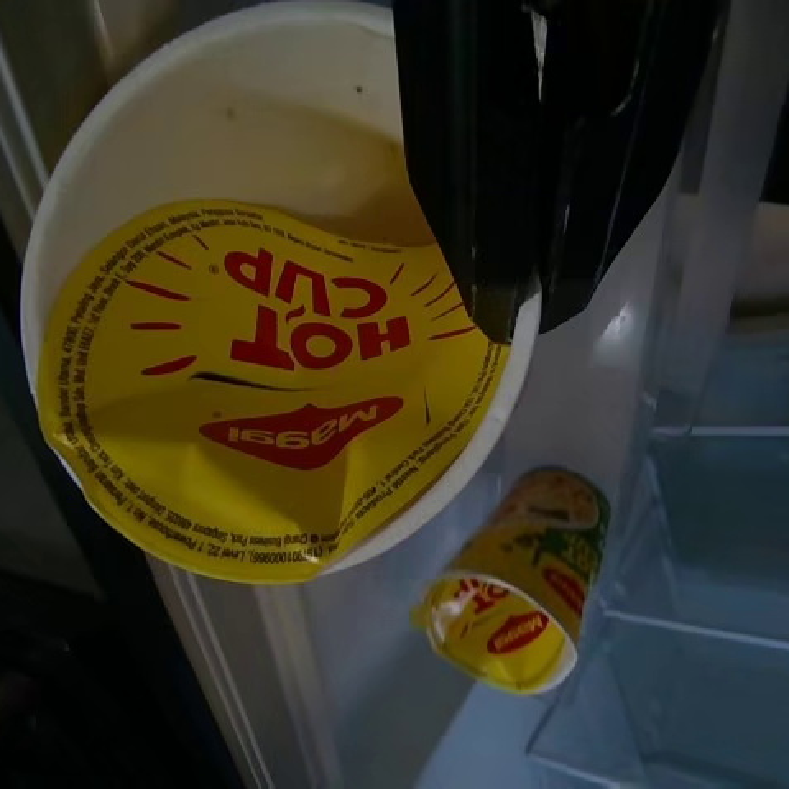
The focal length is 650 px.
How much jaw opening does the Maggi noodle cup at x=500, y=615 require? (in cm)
7.0 centimetres
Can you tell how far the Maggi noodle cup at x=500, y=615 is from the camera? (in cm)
34.6 centimetres
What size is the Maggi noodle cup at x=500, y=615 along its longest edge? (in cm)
12.1 centimetres
